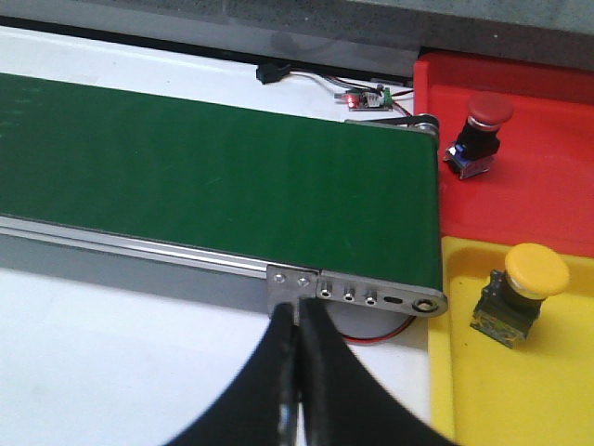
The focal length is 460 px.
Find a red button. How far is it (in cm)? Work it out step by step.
Position in the image: (492, 109)
Opposite edges: (468, 108), (512, 108)
Span in the image = 512 - 468 = 44 px
Real span ≈ 3.6 cm
Distance from the camera = focal length × real span / span in the image = 460 × 3.6 / 44 = 37.6 cm
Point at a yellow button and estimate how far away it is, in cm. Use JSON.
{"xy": [536, 269], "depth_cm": 28.3}
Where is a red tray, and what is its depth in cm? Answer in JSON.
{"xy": [535, 197], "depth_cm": 42.2}
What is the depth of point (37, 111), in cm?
37.7
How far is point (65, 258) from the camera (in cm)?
36.9
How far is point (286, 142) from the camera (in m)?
0.361
